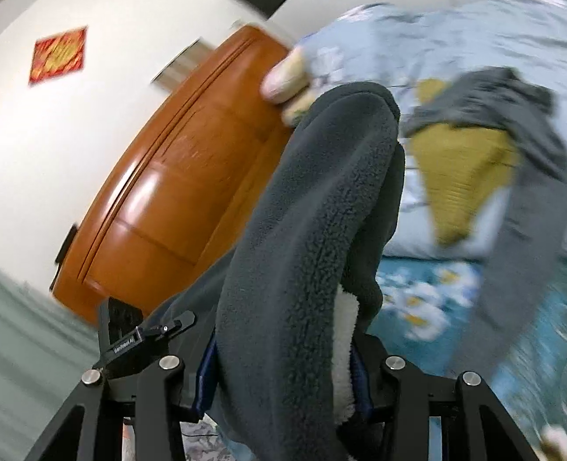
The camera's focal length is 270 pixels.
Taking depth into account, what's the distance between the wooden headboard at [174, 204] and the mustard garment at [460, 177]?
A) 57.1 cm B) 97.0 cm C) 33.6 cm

B)

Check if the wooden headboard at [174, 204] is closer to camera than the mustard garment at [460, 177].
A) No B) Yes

A)

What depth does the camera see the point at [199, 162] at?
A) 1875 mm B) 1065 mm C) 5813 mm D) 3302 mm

B)

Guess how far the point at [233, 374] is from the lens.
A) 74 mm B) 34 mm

A)

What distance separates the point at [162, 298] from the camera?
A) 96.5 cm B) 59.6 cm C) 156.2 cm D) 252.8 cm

A)

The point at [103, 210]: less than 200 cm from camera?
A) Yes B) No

A)

